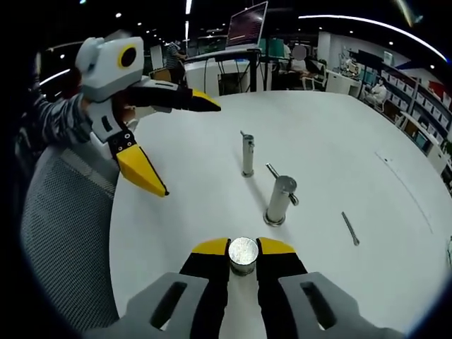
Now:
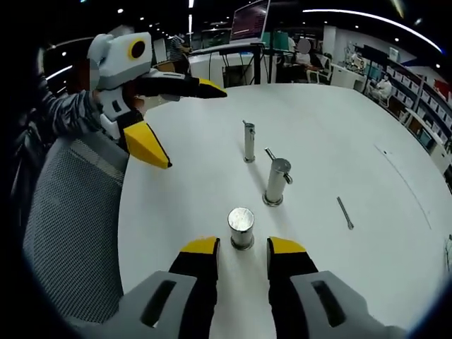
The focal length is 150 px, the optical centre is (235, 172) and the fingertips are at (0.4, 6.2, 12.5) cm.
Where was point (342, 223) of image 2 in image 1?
[347, 239]
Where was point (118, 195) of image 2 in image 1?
[109, 209]
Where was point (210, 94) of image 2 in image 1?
[204, 108]
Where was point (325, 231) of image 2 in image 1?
[330, 249]
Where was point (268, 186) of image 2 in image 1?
[270, 205]
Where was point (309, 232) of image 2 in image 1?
[314, 251]
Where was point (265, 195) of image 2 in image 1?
[267, 213]
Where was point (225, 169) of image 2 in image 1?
[222, 185]
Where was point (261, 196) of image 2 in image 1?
[262, 215]
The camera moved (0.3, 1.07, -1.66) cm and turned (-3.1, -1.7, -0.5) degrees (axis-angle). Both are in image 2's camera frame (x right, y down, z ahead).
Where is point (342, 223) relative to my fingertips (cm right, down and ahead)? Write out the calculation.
In image 1: (347, 239)
Lens distortion: too large to triangulate
Depth ≈ 15.4 cm
Right of the camera ≈ 14.3 cm
Down from the camera ≈ 6.7 cm
From the fingertips = (right, down, depth) - fingertips = (14.3, 6.7, 15.4) - (0.4, 6.2, 12.5) = (13.9, 0.5, 2.9) cm
Would the fingertips close on that exact spot? no
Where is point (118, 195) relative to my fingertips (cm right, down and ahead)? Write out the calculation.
In image 1: (109, 209)
Lens distortion: too large to triangulate
Depth ≈ 21.8 cm
Right of the camera ≈ -22.2 cm
Down from the camera ≈ 4.3 cm
From the fingertips = (right, down, depth) - fingertips = (-22.2, 4.3, 21.8) - (0.4, 6.2, 12.5) = (-22.6, -1.9, 9.3) cm
Would the fingertips close on that exact spot? no
